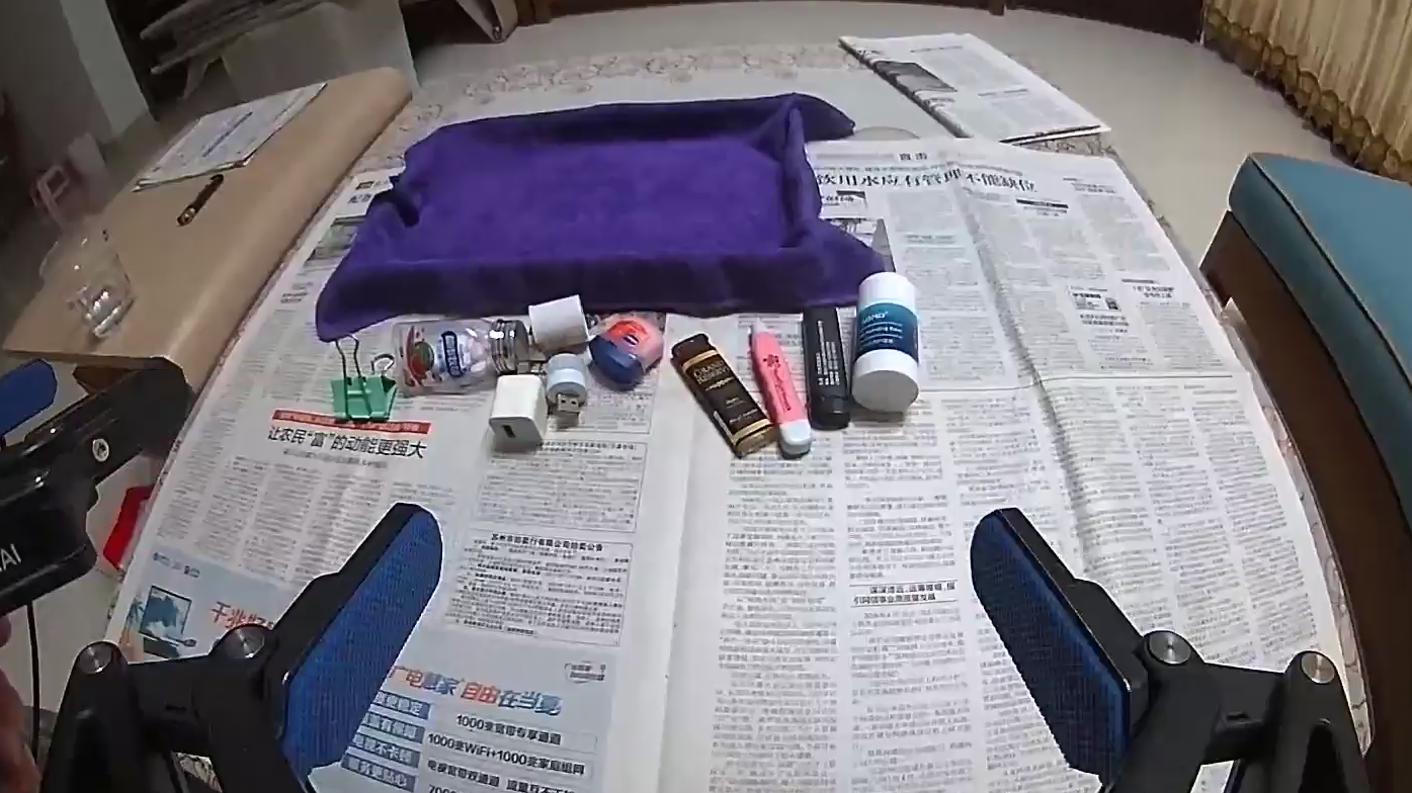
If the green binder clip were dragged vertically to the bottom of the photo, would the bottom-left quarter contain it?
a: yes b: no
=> a
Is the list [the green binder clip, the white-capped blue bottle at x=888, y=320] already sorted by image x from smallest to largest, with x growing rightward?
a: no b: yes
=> b
